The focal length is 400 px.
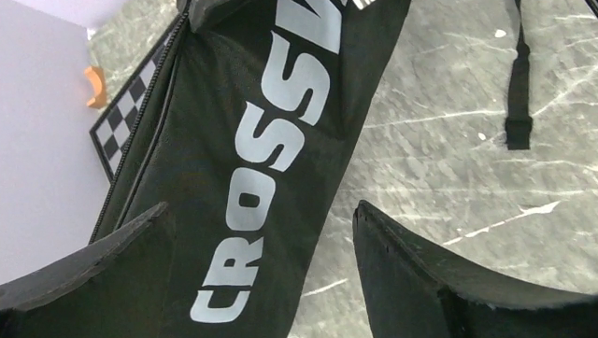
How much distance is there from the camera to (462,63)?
1.387ft

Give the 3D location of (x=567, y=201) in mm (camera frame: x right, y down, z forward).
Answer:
(242, 29, 366)

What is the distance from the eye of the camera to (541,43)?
1.267 feet

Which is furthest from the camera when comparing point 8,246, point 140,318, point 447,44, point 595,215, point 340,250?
point 8,246

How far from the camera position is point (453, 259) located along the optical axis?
0.09 metres

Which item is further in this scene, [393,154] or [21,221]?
[21,221]

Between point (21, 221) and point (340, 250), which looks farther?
point (21, 221)

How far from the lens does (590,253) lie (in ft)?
1.16

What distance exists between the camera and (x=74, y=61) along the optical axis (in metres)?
0.76

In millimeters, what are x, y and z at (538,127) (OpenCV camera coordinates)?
(227, -40, 382)

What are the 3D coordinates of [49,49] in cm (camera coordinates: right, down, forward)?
(-46.0, -22.1, 72.1)

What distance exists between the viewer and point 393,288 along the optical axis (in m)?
0.10

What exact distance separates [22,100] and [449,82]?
644 mm

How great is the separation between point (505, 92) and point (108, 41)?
0.69m

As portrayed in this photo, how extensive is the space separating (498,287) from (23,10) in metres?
0.89

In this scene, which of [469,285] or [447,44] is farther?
[447,44]

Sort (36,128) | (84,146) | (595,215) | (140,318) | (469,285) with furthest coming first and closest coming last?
(84,146)
(36,128)
(595,215)
(140,318)
(469,285)

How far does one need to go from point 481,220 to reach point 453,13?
222 mm

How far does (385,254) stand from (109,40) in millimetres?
801

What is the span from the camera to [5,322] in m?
0.05

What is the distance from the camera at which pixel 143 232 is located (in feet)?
0.34

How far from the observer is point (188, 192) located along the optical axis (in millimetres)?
237

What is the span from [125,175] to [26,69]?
61.3 cm
